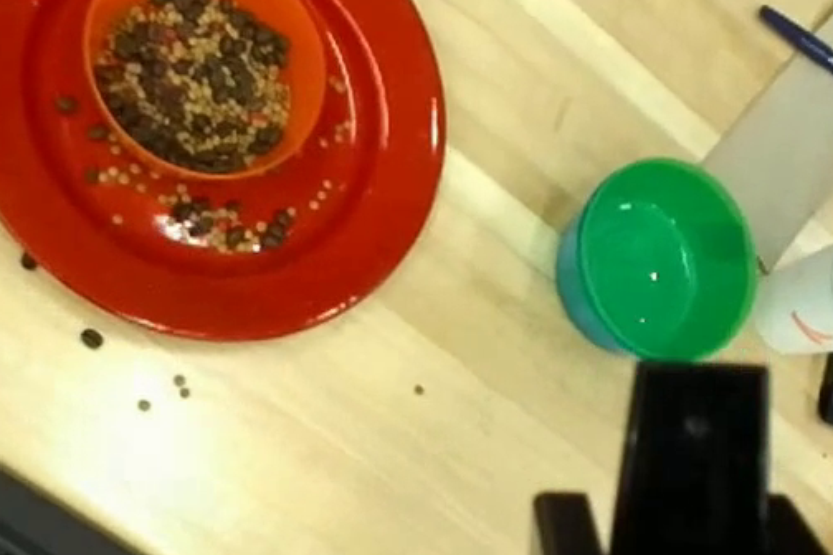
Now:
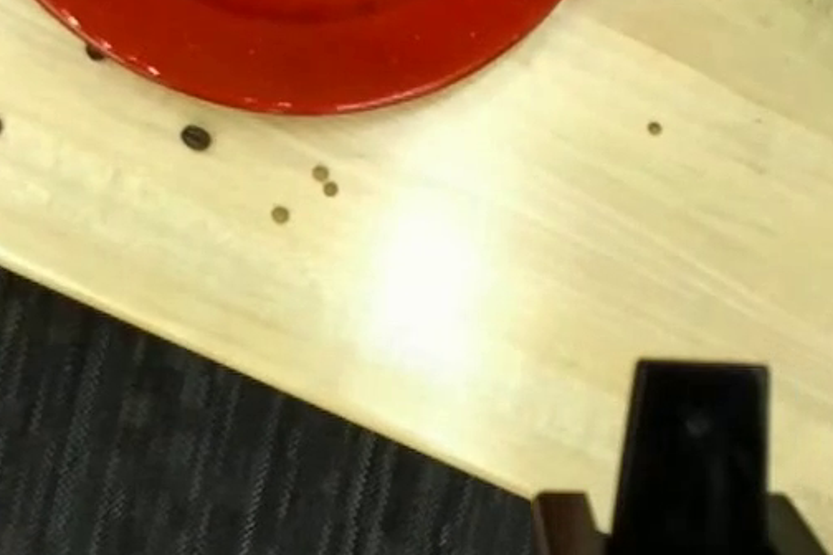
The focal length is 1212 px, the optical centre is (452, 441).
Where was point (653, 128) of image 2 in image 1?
[418, 390]
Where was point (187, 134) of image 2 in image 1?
[85, 335]
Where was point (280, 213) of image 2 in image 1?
[143, 404]
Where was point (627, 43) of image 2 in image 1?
[408, 330]
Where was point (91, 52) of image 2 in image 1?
[26, 261]
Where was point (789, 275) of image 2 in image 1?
[499, 507]
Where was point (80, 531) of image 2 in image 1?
out of view
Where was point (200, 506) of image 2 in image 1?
out of view
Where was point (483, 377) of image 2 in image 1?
[276, 548]
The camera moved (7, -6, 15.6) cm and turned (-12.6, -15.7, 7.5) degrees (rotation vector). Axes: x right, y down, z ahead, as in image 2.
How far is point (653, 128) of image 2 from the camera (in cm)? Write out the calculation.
In image 1: (418, 390)
Lens distortion: small
Corrected for the turn = (418, 390) rotated by (12.6, 15.7, -7.5) degrees = (736, 92)
Shift in x = 736 - 653 = 83 px
Pixels from centre = 736 - 452 = 284 px
Depth = (focal length · move right - pixels from centre · move ahead) / shift = (1212 · 7 - 284 · 15.6) / 83 = (8484 - 4430.4) / 83 = 4053.6 / 83 = 48.8 cm
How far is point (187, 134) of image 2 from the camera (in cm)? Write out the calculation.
In image 1: (85, 335)
Lens distortion: small
Corrected for the turn = (85, 335) rotated by (12.6, 15.7, -7.5) degrees = (393, 95)
Shift in x = 393 - 187 = 206 px
Pixels from centre = 393 - 452 = -59 px
Depth = (focal length · move right - pixels from centre · move ahead) / shift = (1212 · 7 - (-59) · 15.6) / 206 = (8484 - (-920.4)) / 206 = 9404.4 / 206 = 45.7 cm
